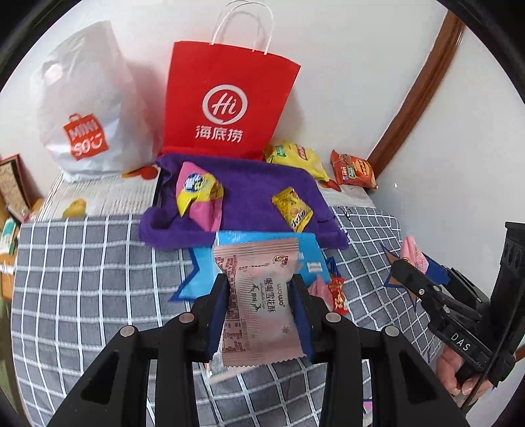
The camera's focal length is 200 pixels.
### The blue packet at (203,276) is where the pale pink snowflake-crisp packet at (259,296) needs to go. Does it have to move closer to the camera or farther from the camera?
Farther

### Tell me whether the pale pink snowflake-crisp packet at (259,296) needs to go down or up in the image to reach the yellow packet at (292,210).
Up

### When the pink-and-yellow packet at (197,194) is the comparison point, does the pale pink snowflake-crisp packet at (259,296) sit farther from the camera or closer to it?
Closer

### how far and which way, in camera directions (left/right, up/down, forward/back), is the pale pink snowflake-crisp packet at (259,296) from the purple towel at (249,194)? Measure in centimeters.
Right: 1.8 cm; down: 10.6 cm; back: 30.3 cm

